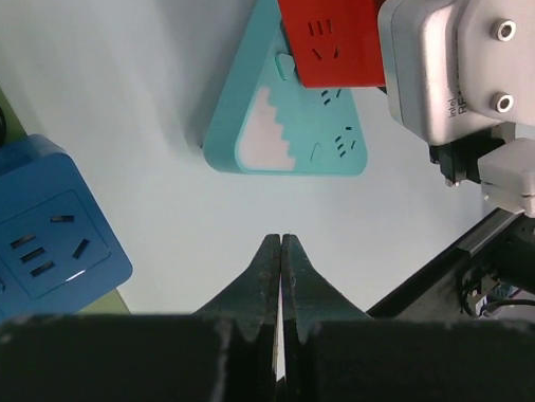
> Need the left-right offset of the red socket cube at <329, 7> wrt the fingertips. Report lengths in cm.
Right 2.4 cm
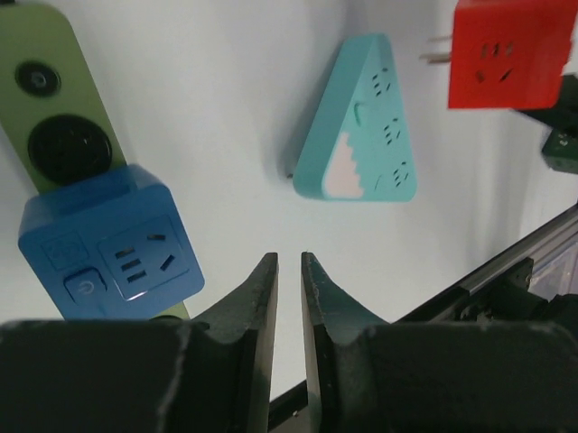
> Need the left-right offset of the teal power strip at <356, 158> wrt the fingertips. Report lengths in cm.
Right 5.1 cm
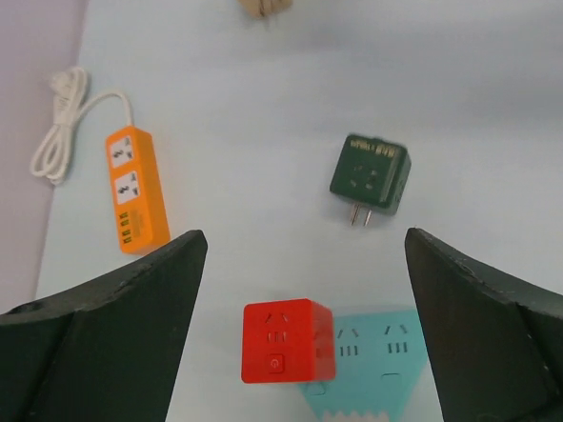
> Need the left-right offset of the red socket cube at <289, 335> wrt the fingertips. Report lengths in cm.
Left 1.2 cm
